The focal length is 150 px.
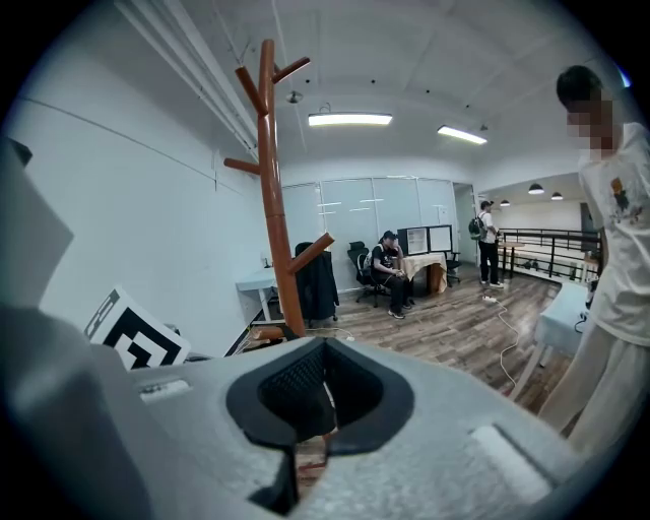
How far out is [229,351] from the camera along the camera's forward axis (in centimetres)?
138.4

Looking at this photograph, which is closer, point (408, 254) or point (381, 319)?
point (381, 319)

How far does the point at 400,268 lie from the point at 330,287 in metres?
1.230

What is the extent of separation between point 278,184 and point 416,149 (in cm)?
397.4

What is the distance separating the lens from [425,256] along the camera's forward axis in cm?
217.8

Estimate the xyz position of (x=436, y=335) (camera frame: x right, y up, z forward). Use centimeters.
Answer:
(117.8, -83.4, 136.0)

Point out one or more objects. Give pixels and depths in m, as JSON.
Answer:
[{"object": "coat stand", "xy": [275, 192], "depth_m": 0.205}]

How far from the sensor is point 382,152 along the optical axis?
2693mm

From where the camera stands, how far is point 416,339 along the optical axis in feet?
4.561

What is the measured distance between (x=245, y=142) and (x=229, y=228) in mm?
1158

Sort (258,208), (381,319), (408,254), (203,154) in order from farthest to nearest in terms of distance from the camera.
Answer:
1. (258,208)
2. (408,254)
3. (381,319)
4. (203,154)

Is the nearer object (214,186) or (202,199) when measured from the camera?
(202,199)

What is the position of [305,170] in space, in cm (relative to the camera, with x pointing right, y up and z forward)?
(-44.1, 172.5, 269.8)

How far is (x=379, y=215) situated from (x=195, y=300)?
10.196 ft

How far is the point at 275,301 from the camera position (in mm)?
2729

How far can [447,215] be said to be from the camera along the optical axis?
3.014m

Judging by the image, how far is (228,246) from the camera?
5.641ft

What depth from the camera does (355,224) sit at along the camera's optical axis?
2.897 m
